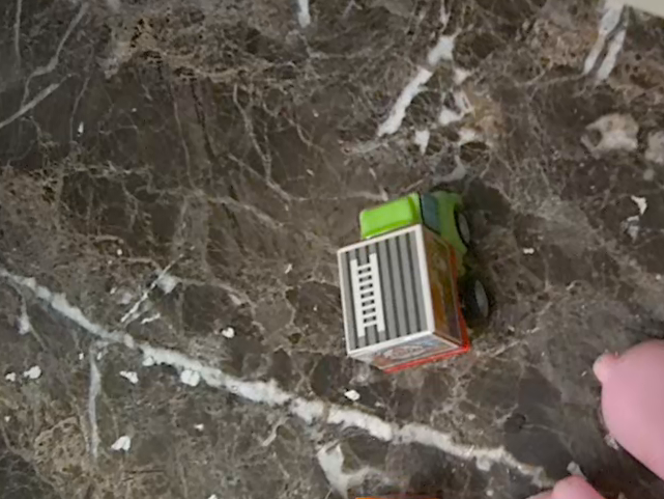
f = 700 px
### Determine the distance from the point at x=434, y=437 to the green truck @ x=413, y=285.
5.3 cm.

### Is the green truck @ x=413, y=285 nearer the camera than the point at x=222, y=488 is?
Yes.

### Is the point at x=142, y=88 or is the point at x=434, y=437 the farther one from the camera?
The point at x=142, y=88.

### Measure the straight-line distance from the point at x=335, y=422 to the point at x=55, y=330.
13.2 cm.

### What distance is the point at x=628, y=8 from the camera at?
20.5 cm.

